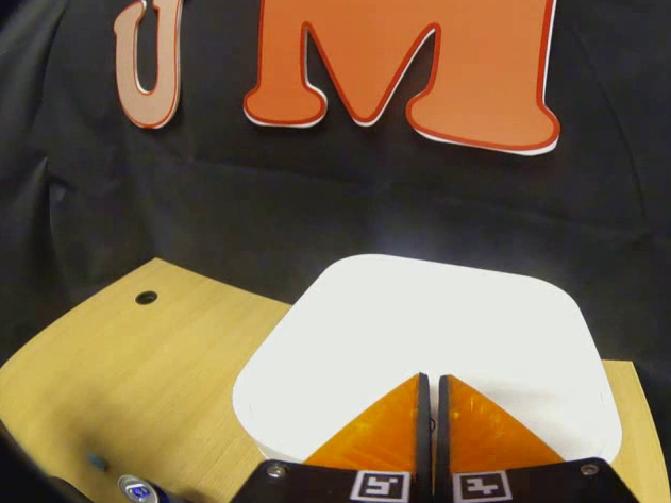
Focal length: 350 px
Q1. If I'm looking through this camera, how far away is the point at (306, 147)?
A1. About 15.1 inches

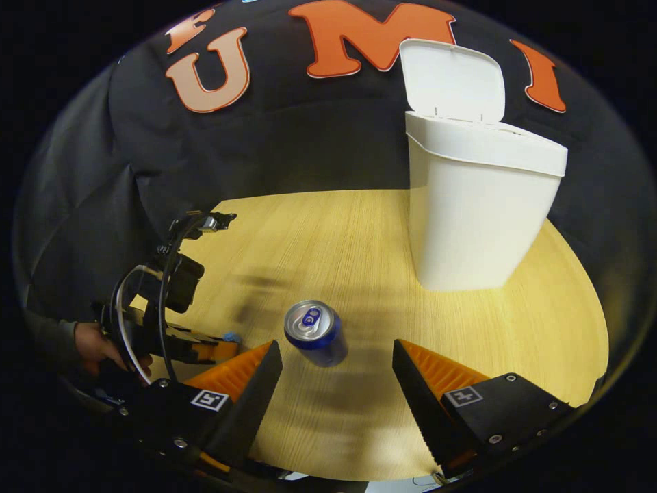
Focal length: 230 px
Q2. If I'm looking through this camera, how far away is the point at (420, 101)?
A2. About 10.2 inches

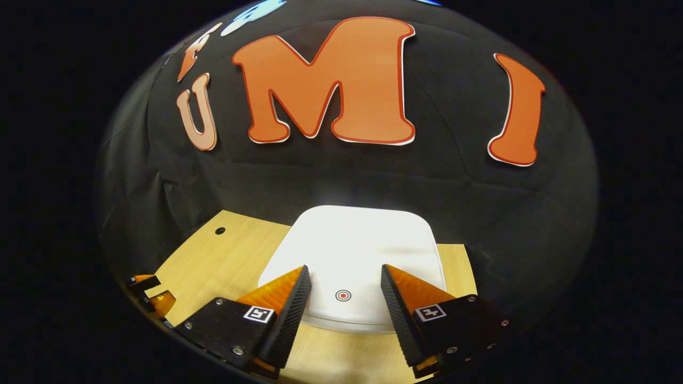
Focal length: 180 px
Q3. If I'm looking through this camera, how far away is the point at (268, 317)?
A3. About 2.3 inches

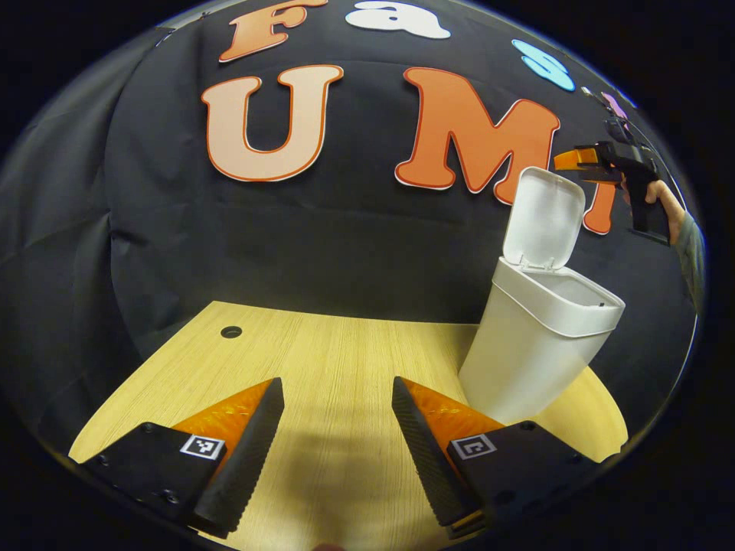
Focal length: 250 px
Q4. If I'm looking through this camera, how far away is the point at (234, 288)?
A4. About 22.7 inches

